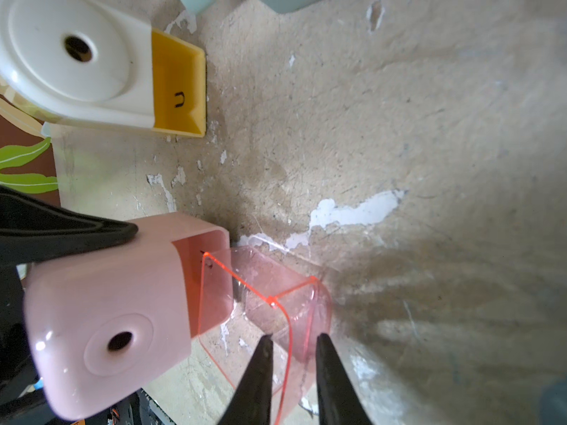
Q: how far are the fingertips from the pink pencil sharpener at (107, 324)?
68mm
